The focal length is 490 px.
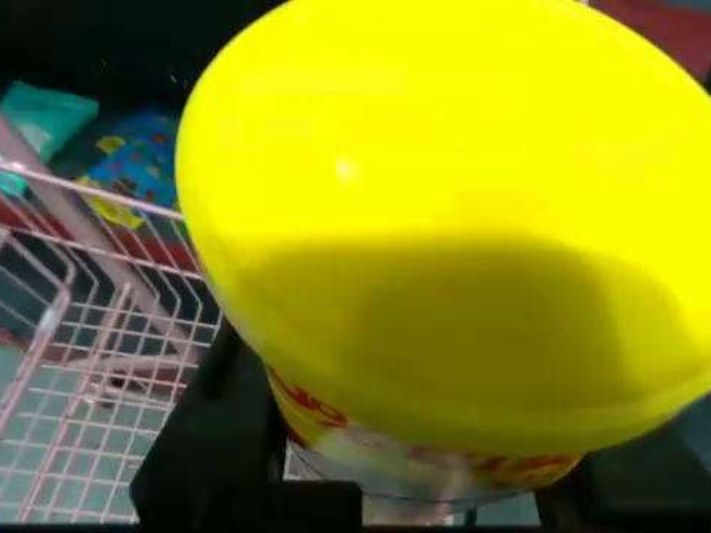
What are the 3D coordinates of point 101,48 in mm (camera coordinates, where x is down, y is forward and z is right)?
(-328, 733, -380)

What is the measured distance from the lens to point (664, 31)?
315mm

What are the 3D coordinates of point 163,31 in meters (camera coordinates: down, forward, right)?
(-0.337, 0.702, -0.275)

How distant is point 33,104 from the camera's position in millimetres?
723

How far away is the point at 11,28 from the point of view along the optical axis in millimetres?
729

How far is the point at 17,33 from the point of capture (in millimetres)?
734

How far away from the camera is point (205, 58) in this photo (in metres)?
0.721

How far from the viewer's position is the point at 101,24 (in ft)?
2.314

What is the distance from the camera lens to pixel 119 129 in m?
0.720

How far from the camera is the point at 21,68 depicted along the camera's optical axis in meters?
0.776

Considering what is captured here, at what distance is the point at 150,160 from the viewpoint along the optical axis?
26.55 inches
